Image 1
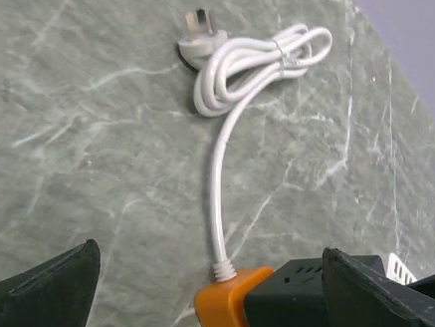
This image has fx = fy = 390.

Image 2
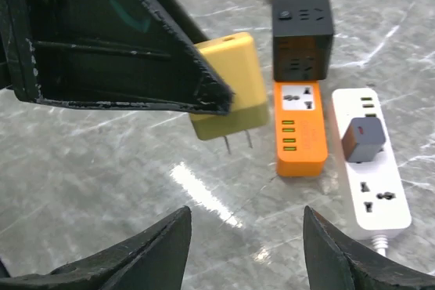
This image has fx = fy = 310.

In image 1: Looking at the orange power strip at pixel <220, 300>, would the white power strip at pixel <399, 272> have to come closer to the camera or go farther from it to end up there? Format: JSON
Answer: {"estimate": "closer"}
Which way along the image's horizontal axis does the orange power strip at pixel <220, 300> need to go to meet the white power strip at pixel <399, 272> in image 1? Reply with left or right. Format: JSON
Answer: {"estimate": "right"}
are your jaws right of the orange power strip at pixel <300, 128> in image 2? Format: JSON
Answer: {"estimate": false}
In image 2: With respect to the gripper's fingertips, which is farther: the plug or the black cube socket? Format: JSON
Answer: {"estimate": "black cube socket"}
